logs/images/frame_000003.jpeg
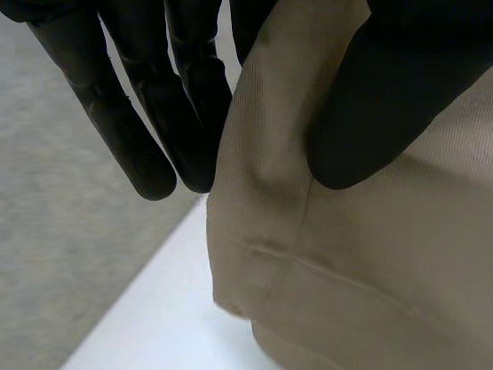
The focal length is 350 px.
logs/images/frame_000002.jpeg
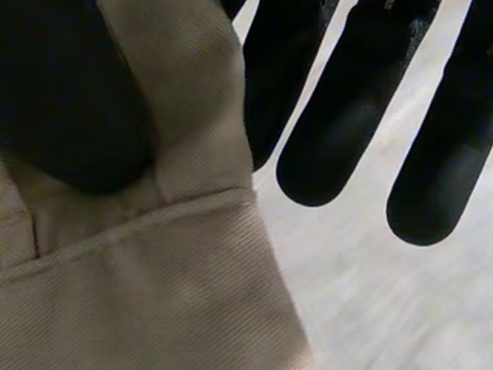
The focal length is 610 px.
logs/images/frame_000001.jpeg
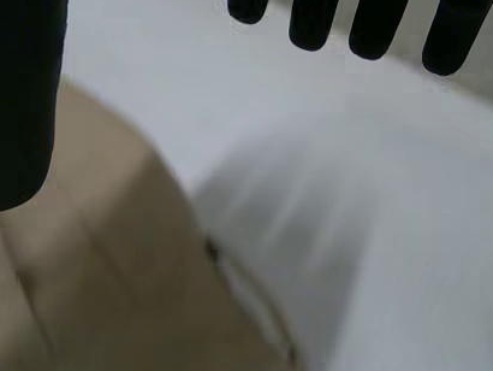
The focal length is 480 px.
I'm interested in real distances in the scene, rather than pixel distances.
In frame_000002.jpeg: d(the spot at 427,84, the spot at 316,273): 311mm
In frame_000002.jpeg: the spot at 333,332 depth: 640mm
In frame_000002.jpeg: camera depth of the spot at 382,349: 637mm
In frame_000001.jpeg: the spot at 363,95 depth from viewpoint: 428mm
